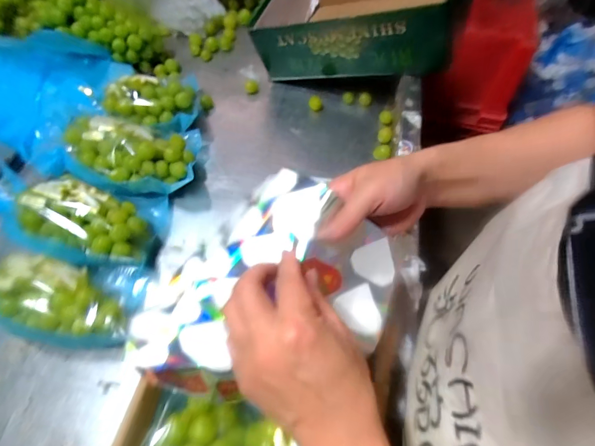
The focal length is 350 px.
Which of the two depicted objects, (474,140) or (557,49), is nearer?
(474,140)

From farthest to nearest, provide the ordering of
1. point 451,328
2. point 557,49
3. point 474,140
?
1. point 557,49
2. point 474,140
3. point 451,328

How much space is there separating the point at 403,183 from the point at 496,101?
1.13 meters

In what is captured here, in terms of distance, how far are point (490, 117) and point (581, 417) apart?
1.29 meters

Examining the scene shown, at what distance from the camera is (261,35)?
61.2 centimetres

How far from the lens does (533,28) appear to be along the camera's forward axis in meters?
1.00

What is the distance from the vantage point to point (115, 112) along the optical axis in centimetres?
59.2

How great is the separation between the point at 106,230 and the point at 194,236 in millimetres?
133

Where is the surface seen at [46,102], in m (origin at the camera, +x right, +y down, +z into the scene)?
(-0.530, -0.254, 0.737)

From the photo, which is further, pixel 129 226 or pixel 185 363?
pixel 129 226

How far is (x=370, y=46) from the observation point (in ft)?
1.87

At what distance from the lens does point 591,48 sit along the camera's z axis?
110.2cm

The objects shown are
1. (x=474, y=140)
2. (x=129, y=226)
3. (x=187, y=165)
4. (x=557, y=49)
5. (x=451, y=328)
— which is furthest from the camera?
(x=557, y=49)

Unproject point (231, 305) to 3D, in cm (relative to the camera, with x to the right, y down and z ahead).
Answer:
(-4.2, 5.3, 22.3)

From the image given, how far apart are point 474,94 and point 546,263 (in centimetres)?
120.7

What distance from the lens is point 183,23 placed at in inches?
30.67

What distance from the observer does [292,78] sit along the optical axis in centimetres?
69.3

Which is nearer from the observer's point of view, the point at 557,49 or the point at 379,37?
the point at 379,37

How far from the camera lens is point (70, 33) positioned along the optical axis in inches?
26.84

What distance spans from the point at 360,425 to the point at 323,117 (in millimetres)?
574

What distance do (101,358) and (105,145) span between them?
1.023 feet

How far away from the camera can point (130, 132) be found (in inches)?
21.35

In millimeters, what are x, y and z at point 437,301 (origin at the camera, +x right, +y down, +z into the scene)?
(125, 70, 312)
